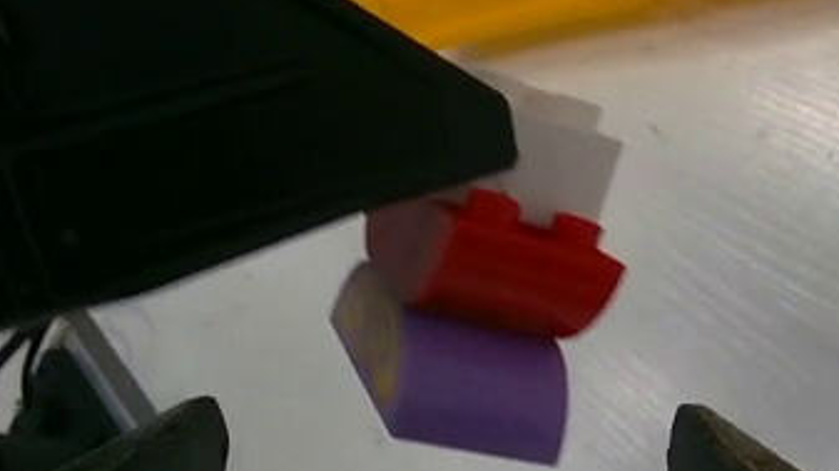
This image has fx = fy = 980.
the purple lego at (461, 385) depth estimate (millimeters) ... 165
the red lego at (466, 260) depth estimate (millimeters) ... 162
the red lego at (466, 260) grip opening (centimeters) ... 2.2
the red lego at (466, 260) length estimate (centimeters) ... 4.8
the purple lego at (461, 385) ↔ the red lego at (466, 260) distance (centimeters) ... 2.1
